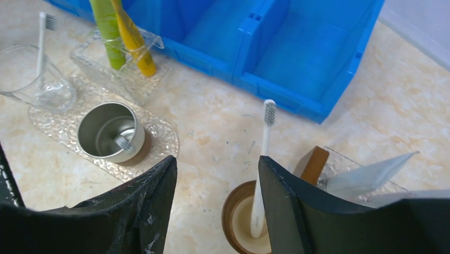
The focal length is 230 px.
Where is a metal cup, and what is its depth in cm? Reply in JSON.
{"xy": [111, 130], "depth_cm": 34.6}
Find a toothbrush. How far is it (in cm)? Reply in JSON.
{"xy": [258, 214], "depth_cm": 25.5}
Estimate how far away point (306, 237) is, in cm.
6.9
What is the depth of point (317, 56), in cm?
42.3
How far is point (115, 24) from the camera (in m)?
0.315
